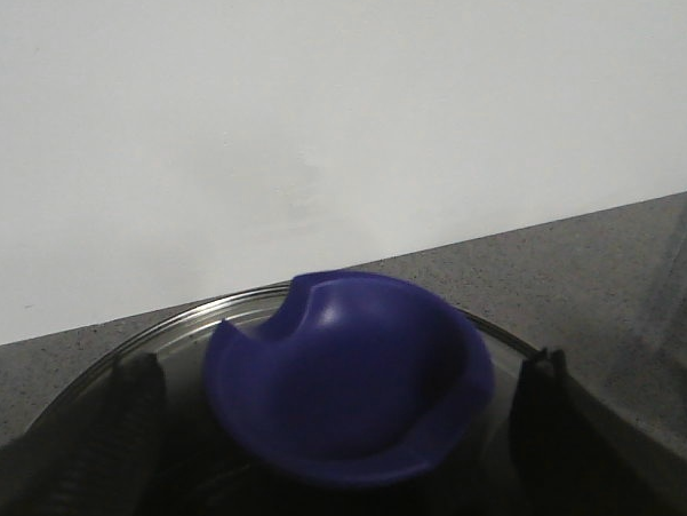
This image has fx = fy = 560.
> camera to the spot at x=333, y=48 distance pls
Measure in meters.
The camera is 0.374 meters from the spot at x=333, y=48.
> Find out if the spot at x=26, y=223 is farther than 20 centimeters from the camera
Yes
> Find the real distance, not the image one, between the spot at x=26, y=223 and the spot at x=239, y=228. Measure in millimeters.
~135 millimeters
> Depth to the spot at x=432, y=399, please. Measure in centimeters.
12.5 centimeters or so.
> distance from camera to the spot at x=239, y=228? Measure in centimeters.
41.5 centimeters or so.
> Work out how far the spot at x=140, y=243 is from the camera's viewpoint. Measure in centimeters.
It's about 38.6 centimeters away.
